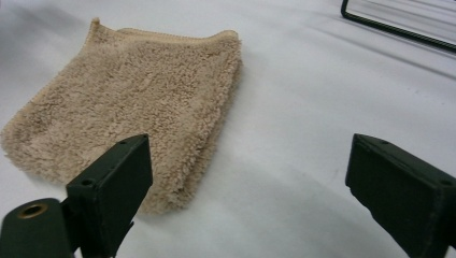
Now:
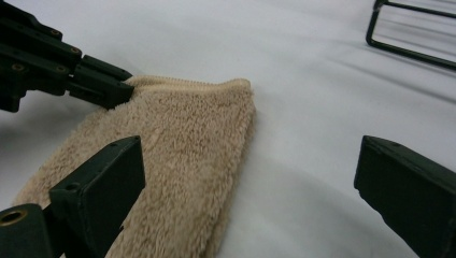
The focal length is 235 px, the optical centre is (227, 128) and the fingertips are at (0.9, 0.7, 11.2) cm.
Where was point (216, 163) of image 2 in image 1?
[206, 96]
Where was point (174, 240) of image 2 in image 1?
[166, 158]
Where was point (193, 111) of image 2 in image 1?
[184, 59]
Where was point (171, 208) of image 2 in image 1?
[163, 135]
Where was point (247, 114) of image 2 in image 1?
[235, 59]
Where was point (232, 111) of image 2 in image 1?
[222, 57]
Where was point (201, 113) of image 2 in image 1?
[193, 60]
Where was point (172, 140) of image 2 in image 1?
[165, 82]
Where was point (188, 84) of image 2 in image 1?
[180, 38]
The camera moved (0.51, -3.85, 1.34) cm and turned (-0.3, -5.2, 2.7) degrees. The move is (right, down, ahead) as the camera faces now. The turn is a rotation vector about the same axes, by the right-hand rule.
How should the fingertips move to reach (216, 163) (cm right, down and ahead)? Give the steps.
In image 1: (206, 96)
Lens distortion: small
Without the rotation = (206, 96) rotated by (0.3, 5.2, -2.7) degrees = (226, 95)
Shift in y = 95 − 163 = -68 px
Pixels from centre = 95 − 128 = -33 px
Depth = (focal length × move down − pixels from centre × move ahead) ÷ shift = (235 × (-3.85) − (-33) × 1.34) ÷ (-68) = (-904.75 − (-44.22)) ÷ (-68) = -860.53 ÷ (-68) = 12.7 cm
Right of the camera = (x − centre x) × depth ÷ focal length = (216 − 227) × 12.7 ÷ 235 = -0.6 cm
Down from the camera = (y − centre y) × depth ÷ focal length = (163 − 128) × 12.7 ÷ 235 = 1.9 cm
Offset = (right, down, depth) − fingertips = (-0.6, 1.9, 12.7) − (0.9, 0.7, 11.2) = (-1.5, 1.2, 1.5) cm
Between the fingers? maybe
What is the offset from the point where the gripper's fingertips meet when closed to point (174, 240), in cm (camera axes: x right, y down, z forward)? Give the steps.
In image 1: (166, 158)
Lens distortion: small
Without the rotation = (166, 158) rotated by (0.3, 5.2, -2.7) degrees = (190, 158)
Shift in y = 158 − 240 = -82 px
Pixels from centre = 158 − 128 = 30 px
Depth = (focal length × move down − pixels from centre × move ahead) ÷ shift = (235 × (-3.85) − 30 × 1.34) ÷ (-82) = (-904.75 − 40.2) ÷ (-82) = -944.95 ÷ (-82) = 11.5 cm
Right of the camera = (x − centre x) × depth ÷ focal length = (174 − 227) × 11.5 ÷ 235 = -2.6 cm
Down from the camera = (y − centre y) × depth ÷ focal length = (240 − 128) × 11.5 ÷ 235 = 5.5 cm
Offset = (right, down, depth) − fingertips = (-2.6, 5.5, 11.5) − (0.9, 0.7, 11.2) = (-3.5, 4.8, 0.3) cm
Between the fingers? no
